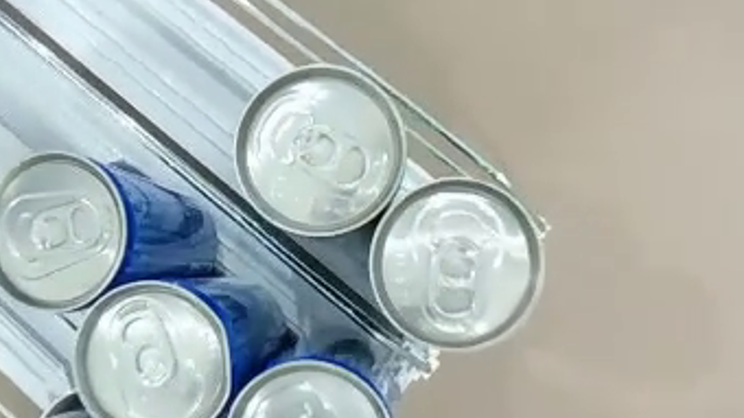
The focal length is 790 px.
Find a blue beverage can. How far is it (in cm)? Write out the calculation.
Pixel: (165, 349)
Edges: (109, 291), (229, 400)
Size in pixels = √((229 - 109)² + (400 - 291)²) = 162 px
True size ≈ 5.0 cm
Distance = focal length · true size / size in pixels = 790 · 5.0 / 162 = 24.4 cm
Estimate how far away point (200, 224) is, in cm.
34.6
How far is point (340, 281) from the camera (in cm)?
36.8
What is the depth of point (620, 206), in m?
0.361
